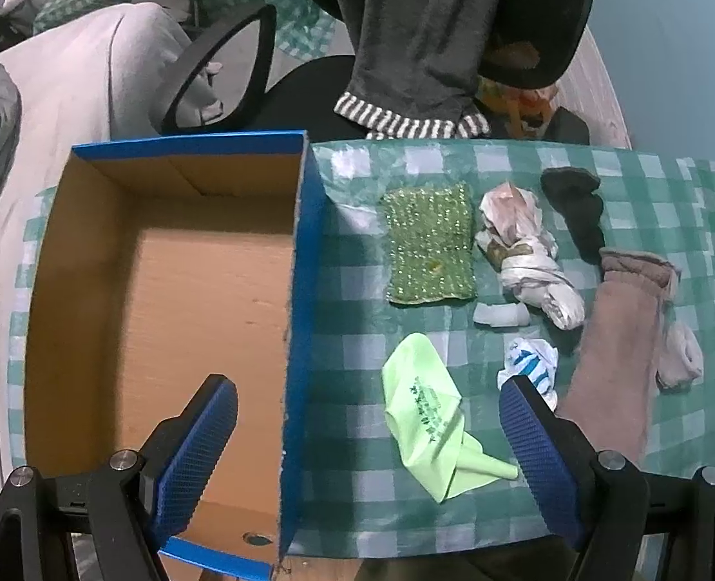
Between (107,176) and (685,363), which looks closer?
(685,363)

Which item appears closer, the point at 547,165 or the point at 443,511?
the point at 443,511

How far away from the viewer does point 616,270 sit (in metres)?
0.295

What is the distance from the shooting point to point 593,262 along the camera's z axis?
0.335 meters

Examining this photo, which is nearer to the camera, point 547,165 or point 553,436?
point 553,436

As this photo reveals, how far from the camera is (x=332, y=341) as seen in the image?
33.7cm

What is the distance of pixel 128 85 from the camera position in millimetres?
775

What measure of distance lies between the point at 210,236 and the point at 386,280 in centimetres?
17.2

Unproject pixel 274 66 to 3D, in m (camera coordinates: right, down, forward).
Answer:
(-0.300, -0.788, 1.214)

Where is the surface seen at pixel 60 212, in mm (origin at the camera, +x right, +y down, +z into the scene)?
(-259, -64, 268)

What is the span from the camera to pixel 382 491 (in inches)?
12.25

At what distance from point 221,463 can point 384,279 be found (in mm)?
224

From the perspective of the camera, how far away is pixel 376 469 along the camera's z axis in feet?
1.033

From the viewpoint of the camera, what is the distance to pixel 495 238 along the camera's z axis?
0.331 m

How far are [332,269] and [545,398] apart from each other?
8.36 inches

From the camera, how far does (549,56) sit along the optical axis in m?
0.434

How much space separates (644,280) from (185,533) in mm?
429
